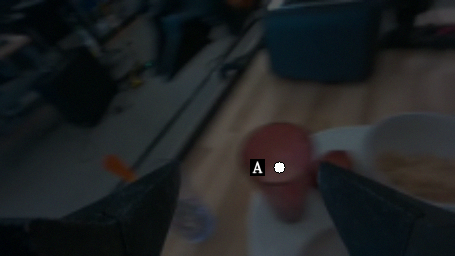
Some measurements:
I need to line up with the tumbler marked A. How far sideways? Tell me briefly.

Probably 0.059m to the right.

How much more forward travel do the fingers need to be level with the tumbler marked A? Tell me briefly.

The tumbler marked A: 0.188m.

